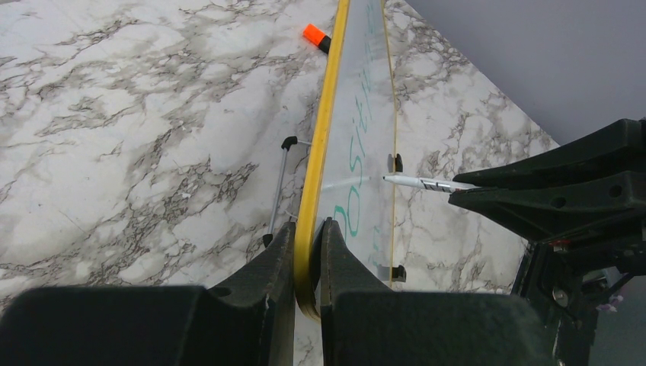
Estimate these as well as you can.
In the left-right direction, the white pen is displaced from the claw by 9.4 cm to the right.
In the photo, the large yellow-framed whiteboard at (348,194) is found to the right of the gripper.
Measured along the approach axis, the fingertips are short of the white pen by 10.4 cm.
For the fingertips to be even with the large yellow-framed whiteboard, the arm must advance 3.5 cm.
